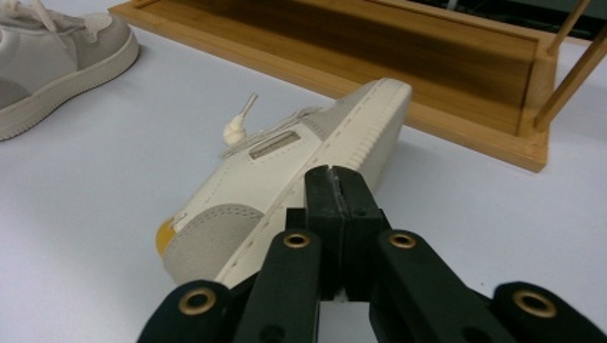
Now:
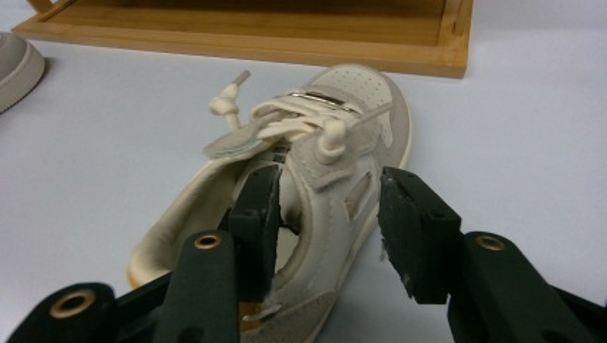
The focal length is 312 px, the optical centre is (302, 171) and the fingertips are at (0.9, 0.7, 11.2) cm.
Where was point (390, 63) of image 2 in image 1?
[473, 141]
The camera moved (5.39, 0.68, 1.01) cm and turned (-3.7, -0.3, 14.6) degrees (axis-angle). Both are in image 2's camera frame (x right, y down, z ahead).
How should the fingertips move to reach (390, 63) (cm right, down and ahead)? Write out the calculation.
Match in image 1: (473, 141)
Lens distortion: small
Without the rotation = (473, 141) rotated by (3.7, 0.3, -14.6) degrees = (461, 77)
Parallax in x = 461 − 390 = 71 px
Pixels from centre = 461 − 302 = 159 px
Depth = (focal length × move right − pixels from centre × move ahead) ÷ parallax = (312 × 5.39 − 159 × 1.01) ÷ 71 = (1681.68 − 160.59) ÷ 71 = 1521.09 ÷ 71 = 21.4 cm
Right of the camera = (x − centre x) × depth ÷ focal length = (390 − 302) × 21.4 ÷ 312 = 6.0 cm
Down from the camera = (y − centre y) × depth ÷ focal length = (63 − 171) × 21.4 ÷ 312 = -7.4 cm
Offset = (right, down, depth) − fingertips = (6.0, -7.4, 21.4) − (0.9, 0.7, 11.2) = (5.1, -8.1, 10.2) cm
Between the fingers? no
